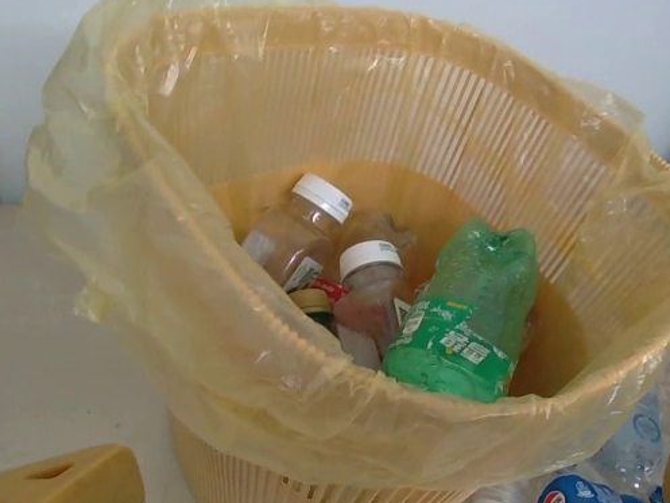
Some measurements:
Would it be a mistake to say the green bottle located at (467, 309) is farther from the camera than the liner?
no

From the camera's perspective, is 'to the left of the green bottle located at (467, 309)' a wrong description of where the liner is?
no

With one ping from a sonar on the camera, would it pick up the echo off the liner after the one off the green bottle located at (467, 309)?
no

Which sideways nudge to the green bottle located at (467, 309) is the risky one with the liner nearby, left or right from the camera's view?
left

